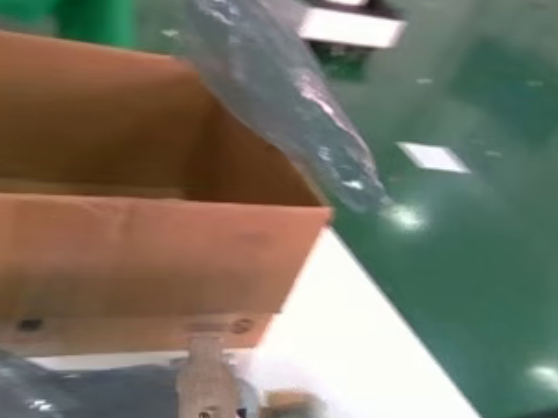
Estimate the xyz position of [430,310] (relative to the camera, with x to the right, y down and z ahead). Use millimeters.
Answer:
(429, 293, 2181)

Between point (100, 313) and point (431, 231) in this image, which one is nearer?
point (100, 313)

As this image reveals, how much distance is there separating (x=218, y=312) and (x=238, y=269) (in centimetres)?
5.0

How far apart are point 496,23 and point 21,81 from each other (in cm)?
505.9

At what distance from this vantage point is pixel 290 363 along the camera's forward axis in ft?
2.25

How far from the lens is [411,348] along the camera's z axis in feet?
2.52

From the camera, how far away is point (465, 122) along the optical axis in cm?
357.4

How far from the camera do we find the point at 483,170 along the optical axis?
3.20 metres

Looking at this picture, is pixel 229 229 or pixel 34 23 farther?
pixel 34 23

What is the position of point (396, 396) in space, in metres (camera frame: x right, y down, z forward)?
(0.109, 0.177, 0.708)

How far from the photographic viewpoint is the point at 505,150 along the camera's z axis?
3475 millimetres

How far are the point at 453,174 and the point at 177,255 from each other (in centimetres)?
261.5

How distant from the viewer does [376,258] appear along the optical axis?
7.520ft

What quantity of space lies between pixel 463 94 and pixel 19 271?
363.3 centimetres

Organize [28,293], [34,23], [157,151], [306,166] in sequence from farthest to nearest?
[34,23], [157,151], [28,293], [306,166]

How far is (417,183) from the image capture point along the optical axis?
111.84 inches

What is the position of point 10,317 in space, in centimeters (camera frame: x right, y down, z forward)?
(-20.1, 8.2, 51.9)

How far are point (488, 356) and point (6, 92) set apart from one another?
1.77 meters

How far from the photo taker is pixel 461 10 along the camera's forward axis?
5.23 m

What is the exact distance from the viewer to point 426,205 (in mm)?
2714

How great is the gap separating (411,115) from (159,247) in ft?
9.80

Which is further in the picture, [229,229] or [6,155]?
[6,155]

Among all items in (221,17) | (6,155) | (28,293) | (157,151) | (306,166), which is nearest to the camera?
(221,17)
